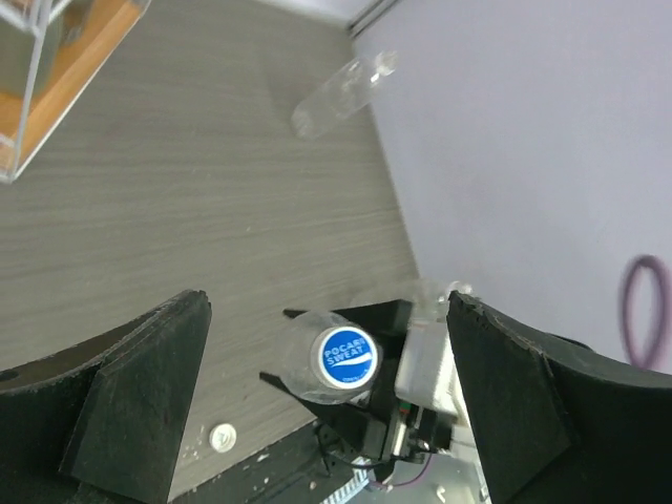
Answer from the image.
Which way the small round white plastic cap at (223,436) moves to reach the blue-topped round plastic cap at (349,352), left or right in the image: right.
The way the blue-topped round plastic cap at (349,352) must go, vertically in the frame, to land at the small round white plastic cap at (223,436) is down.
